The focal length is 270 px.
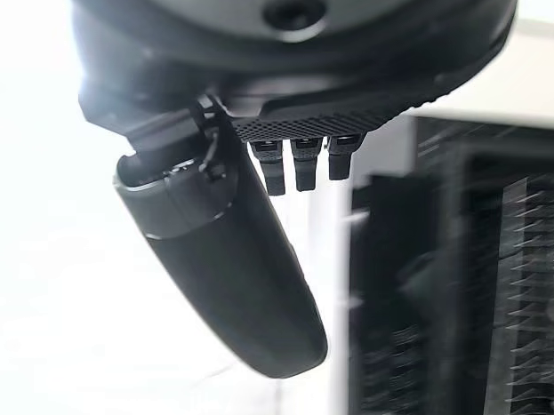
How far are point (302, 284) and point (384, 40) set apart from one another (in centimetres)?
6.1

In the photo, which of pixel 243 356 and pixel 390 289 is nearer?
pixel 243 356

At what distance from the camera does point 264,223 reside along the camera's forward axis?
64 mm

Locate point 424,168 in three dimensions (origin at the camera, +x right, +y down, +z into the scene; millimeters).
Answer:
(134, -35, 246)

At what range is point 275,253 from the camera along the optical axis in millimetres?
67

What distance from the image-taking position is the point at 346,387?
0.230 metres

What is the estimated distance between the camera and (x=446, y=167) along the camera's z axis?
0.804 ft

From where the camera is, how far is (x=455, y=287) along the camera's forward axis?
24.5 cm

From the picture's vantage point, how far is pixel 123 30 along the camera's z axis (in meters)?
0.040

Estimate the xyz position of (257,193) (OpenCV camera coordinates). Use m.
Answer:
(-0.005, -0.003, 0.064)

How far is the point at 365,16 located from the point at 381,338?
25.9 centimetres

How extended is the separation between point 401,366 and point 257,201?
258 millimetres

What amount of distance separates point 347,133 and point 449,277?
0.231 meters

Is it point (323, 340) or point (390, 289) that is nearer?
point (323, 340)

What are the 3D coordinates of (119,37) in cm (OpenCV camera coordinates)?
(-2.4, -2.6, 4.1)

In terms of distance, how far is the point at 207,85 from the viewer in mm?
49

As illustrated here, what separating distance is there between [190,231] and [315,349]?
0.058 metres

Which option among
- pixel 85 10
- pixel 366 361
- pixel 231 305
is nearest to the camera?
pixel 85 10

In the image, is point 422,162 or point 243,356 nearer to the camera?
point 243,356

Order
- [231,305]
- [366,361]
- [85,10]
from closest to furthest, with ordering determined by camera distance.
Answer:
[85,10] < [231,305] < [366,361]

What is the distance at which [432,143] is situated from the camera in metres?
0.245

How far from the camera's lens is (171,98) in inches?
1.97
